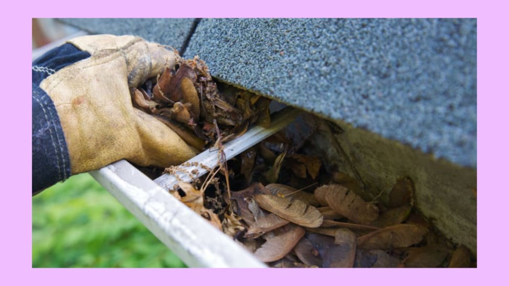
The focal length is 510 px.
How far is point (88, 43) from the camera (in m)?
0.43
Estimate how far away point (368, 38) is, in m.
0.35
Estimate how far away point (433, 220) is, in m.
0.41
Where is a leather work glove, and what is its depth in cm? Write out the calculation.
Position in the image: (111, 105)
Opposite edges: (88, 36), (136, 163)
Apparent size = sqrt((136 - 88)**2 + (163 - 36)**2) = 136 px
Real size ~ 11.0 cm
Distance from the camera = focal length * real size / apparent size = 510 * 11.0 / 136 = 41.2 cm
